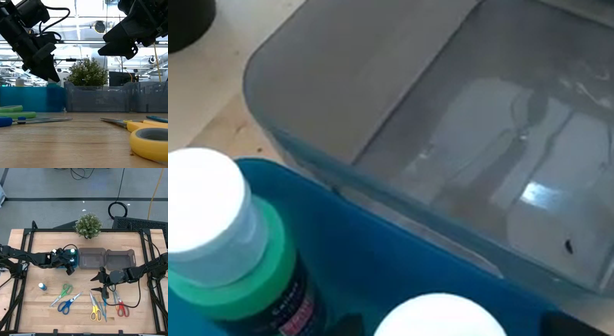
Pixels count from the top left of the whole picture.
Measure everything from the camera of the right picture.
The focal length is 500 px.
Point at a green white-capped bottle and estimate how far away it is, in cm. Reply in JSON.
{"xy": [208, 244], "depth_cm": 10.5}
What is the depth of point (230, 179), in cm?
10.9
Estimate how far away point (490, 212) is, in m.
0.22
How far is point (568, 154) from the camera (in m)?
0.23
